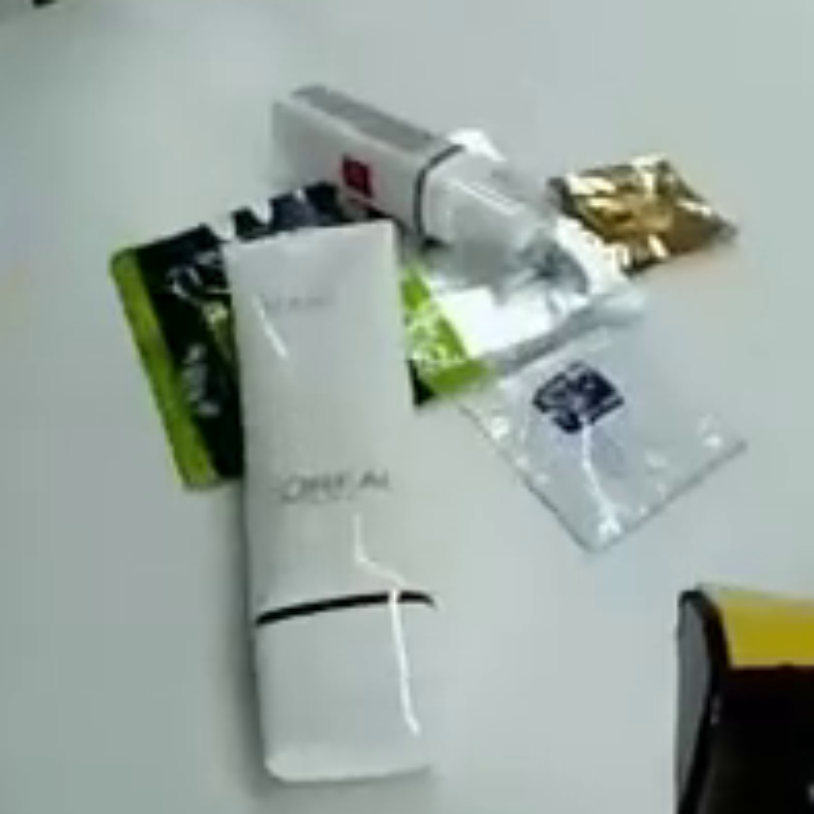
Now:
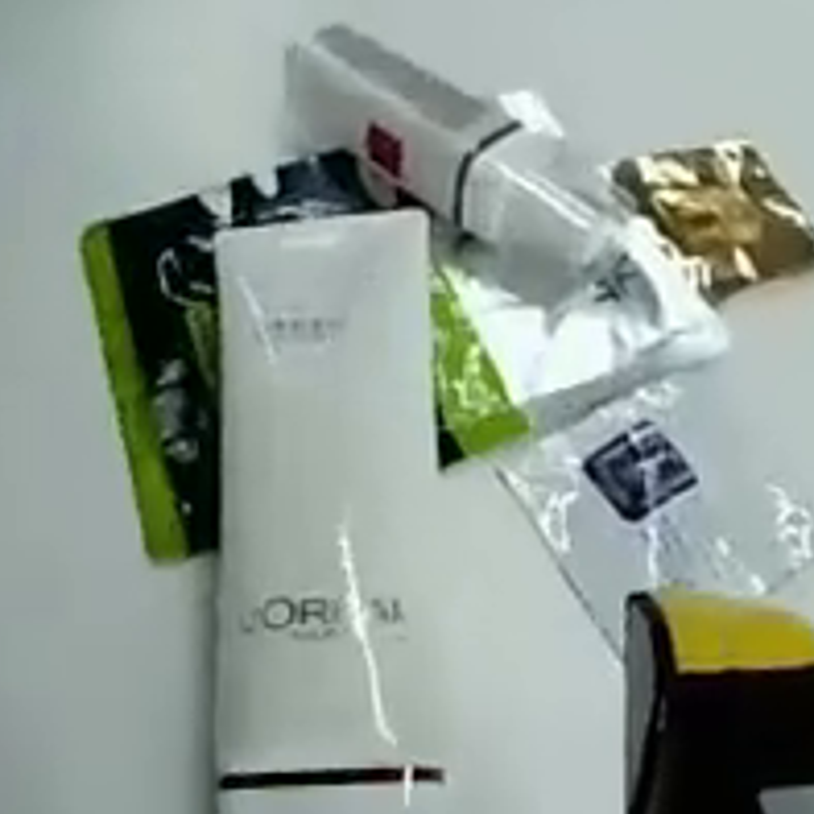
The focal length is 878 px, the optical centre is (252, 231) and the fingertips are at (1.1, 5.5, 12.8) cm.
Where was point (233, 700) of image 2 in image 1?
[261, 573]
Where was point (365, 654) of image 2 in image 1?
[364, 531]
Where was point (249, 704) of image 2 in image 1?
[275, 564]
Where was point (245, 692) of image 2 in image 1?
[271, 558]
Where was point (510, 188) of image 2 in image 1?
[457, 195]
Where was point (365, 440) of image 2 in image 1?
[354, 384]
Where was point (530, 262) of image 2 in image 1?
[479, 254]
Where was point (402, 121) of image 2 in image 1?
[369, 151]
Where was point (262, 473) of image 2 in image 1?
[274, 408]
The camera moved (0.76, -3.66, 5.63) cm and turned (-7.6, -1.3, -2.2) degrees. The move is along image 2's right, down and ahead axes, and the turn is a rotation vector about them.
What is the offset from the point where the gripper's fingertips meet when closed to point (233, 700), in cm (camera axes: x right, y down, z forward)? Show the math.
Same point in image 1: (261, 573)
Lens distortion: too large to triangulate
Depth ≈ 14.7 cm
Right of the camera ≈ -0.4 cm
Down from the camera ≈ 8.8 cm
From the fingertips = (right, down, depth) - fingertips = (-0.4, 8.8, 14.7) - (1.1, 5.5, 12.8) = (-1.5, 3.3, 1.9) cm
If I closed now, would that point be between the fingertips? no
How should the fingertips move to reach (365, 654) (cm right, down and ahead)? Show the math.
Same point in image 1: (364, 531)
Lens distortion: too large to triangulate
Depth ≈ 14.6 cm
Right of the camera ≈ 2.1 cm
Down from the camera ≈ 7.7 cm
From the fingertips = (right, down, depth) - fingertips = (2.1, 7.7, 14.6) - (1.1, 5.5, 12.8) = (1.0, 2.2, 1.8) cm
If I closed now, would that point be between the fingertips? no
